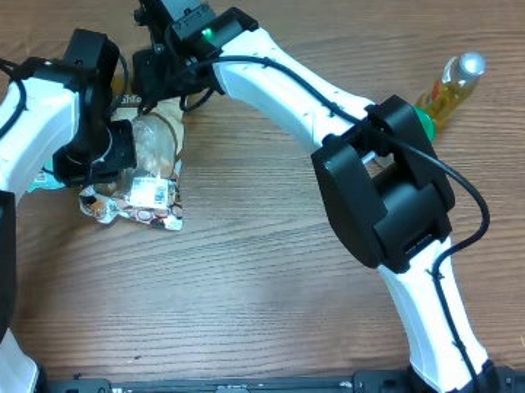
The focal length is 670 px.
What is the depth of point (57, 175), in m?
0.803
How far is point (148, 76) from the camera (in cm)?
83.8
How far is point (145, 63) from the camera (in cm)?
83.9
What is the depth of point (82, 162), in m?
0.777
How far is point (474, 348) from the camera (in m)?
0.657
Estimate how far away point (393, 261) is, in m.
0.557
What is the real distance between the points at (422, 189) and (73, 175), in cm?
41.7
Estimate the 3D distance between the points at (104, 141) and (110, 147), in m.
0.024
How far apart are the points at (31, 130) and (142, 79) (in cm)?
29.7
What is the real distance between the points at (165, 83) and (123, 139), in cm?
8.8
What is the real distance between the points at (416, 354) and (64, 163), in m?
0.447
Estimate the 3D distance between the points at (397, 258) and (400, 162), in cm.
8.4
